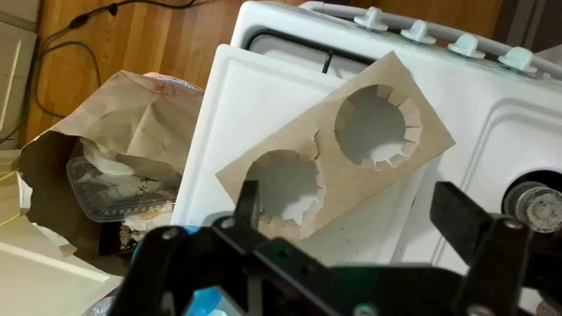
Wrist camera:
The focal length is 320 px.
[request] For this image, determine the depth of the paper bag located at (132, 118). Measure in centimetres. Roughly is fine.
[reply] Around 61 cm
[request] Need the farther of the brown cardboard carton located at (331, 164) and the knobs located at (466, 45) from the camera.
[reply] The knobs
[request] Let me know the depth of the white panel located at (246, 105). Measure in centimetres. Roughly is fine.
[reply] Around 40 cm
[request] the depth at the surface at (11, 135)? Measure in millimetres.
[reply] Around 1697 mm
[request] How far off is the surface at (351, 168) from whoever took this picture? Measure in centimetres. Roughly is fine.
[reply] Around 32 cm
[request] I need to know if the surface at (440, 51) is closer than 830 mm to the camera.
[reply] Yes
